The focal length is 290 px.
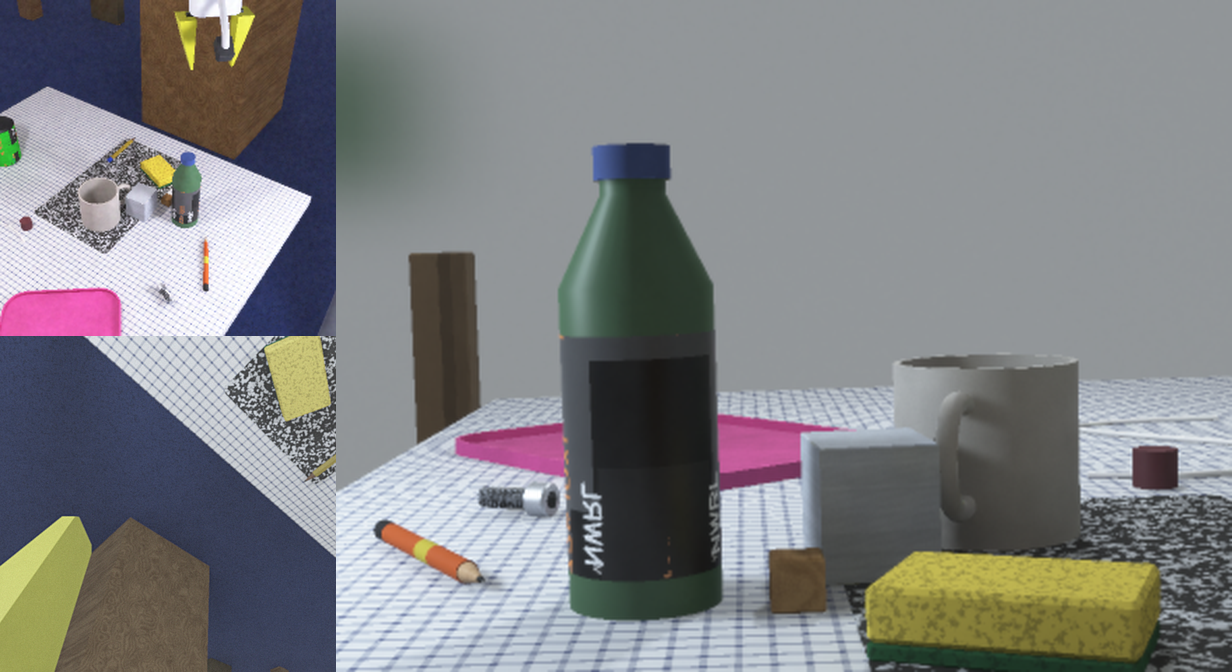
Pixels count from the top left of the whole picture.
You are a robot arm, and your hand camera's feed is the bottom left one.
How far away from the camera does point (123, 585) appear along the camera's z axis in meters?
1.34

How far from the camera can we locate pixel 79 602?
1.46m

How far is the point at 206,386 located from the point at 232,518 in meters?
1.24

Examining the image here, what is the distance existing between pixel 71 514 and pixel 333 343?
155.1 centimetres

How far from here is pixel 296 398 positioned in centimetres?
32.7

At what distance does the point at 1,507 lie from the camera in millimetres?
1699

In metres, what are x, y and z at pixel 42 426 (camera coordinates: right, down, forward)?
(-0.525, -0.336, 1.345)

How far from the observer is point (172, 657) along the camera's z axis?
128.0 centimetres

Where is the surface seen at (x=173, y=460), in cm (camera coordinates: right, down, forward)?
(3.3, -20.4, 136.0)

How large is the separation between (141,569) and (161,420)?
2.349 feet

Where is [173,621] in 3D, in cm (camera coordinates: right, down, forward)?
(3.3, 56.6, 139.6)

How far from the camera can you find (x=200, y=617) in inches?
59.85

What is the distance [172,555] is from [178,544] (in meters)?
0.09

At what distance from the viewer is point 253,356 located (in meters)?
0.33

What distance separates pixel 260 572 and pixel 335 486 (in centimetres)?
150.3

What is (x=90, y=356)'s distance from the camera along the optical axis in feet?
3.70

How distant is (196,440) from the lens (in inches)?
50.32
